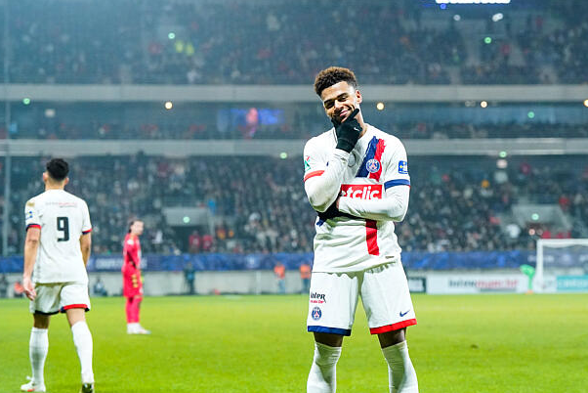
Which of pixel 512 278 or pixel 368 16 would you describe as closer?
pixel 512 278

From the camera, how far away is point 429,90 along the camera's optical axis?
49.8 meters

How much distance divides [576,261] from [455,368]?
28436 mm

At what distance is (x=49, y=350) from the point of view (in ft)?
49.9

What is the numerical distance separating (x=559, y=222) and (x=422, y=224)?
743 centimetres

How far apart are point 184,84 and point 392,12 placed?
43.4ft

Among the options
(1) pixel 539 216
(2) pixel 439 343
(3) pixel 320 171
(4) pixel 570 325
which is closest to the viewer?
(3) pixel 320 171

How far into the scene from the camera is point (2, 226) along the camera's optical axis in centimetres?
4305

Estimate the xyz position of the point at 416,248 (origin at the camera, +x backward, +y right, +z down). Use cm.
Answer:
(-4404, 603, 257)

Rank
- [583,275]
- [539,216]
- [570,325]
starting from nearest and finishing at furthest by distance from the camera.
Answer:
[570,325] < [583,275] < [539,216]

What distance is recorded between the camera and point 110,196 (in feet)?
151

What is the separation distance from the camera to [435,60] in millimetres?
51423

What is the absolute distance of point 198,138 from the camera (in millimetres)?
48680

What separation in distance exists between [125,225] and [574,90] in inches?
999

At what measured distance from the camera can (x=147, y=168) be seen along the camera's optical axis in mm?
48408

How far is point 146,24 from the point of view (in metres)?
51.2

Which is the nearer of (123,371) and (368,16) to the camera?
(123,371)

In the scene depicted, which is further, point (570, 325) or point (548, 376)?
point (570, 325)

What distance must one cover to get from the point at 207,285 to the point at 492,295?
41.5ft

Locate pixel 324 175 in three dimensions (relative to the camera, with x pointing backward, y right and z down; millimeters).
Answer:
(-5330, 182, -124)

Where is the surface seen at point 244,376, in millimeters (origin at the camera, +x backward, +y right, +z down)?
(-11192, -614, 2243)

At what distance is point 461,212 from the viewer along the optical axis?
47062mm

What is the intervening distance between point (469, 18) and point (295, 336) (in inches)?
1251
